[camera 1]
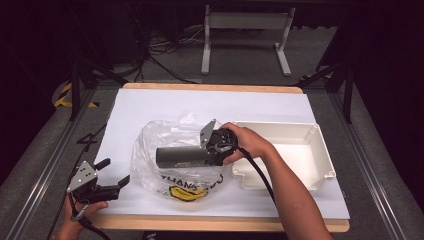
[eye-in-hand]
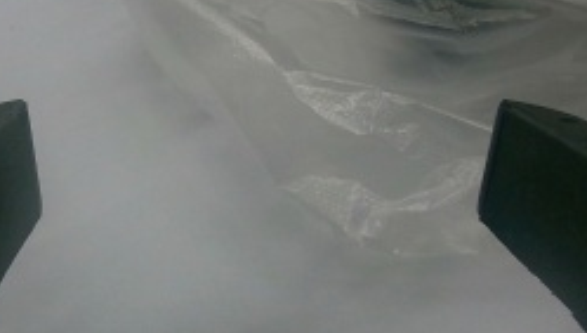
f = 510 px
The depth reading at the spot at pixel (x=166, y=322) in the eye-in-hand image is 12cm.
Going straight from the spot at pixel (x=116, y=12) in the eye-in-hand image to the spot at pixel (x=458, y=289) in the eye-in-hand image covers 18cm.
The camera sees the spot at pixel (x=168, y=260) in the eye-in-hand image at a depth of 14cm.
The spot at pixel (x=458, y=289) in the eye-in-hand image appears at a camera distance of 14cm.
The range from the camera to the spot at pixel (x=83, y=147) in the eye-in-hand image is 16cm.
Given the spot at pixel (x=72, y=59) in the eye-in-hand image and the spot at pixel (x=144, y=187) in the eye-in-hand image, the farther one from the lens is the spot at pixel (x=72, y=59) in the eye-in-hand image.
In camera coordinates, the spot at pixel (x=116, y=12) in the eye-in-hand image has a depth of 22cm.
